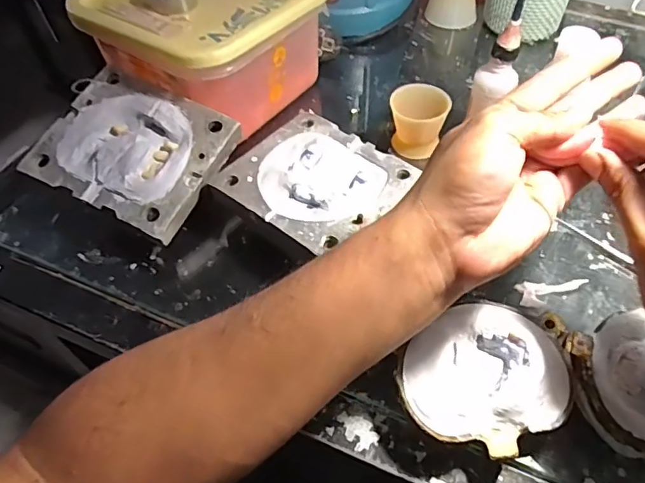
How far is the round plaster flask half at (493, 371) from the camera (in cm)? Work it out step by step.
Edges: (395, 380), (570, 380)
Physical size ≈ 11.0 cm
Size in the image = 570 − 395 = 175 px
Focal length ≈ 510 px
Depth = focal length × physical size ÷ size in the image = 510 × 11.0 ÷ 175 = 32.1 cm
